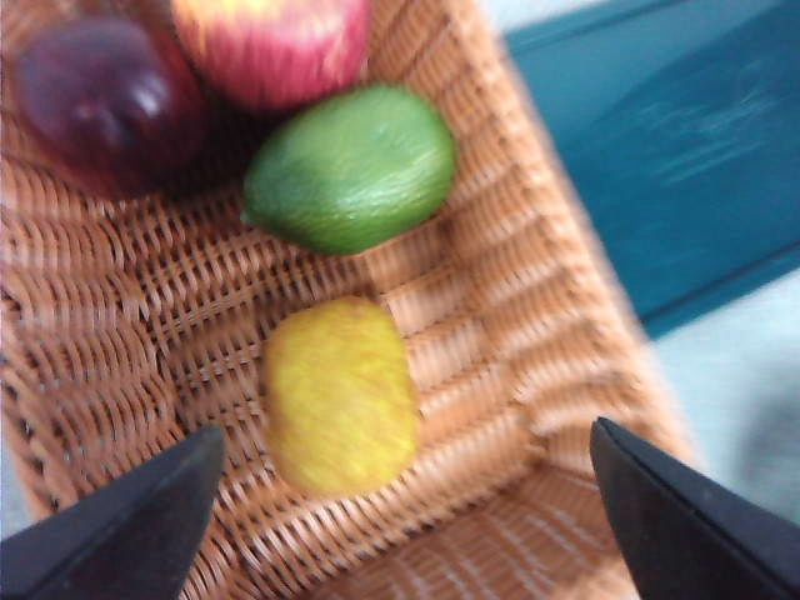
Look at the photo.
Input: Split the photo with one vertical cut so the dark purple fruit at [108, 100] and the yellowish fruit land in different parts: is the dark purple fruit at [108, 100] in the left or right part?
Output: left
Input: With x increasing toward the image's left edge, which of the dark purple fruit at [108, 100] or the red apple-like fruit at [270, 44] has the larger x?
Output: the dark purple fruit
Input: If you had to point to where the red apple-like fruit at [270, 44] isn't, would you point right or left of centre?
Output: right
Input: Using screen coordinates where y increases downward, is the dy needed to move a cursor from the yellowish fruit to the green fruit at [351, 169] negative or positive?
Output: negative
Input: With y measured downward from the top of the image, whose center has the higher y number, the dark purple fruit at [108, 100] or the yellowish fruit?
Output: the yellowish fruit
